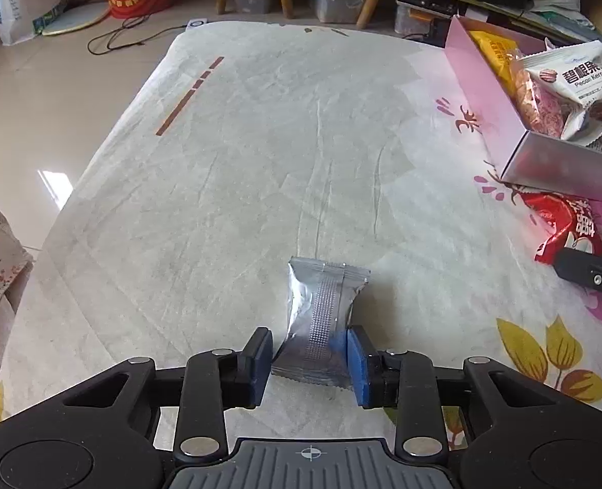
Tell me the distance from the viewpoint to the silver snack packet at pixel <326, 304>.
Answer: 14.8 cm.
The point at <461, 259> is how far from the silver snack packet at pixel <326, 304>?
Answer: 9.4 cm.
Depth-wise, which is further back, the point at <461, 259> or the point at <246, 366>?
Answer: The point at <461, 259>.
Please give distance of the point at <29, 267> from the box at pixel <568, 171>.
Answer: 38.2 cm.
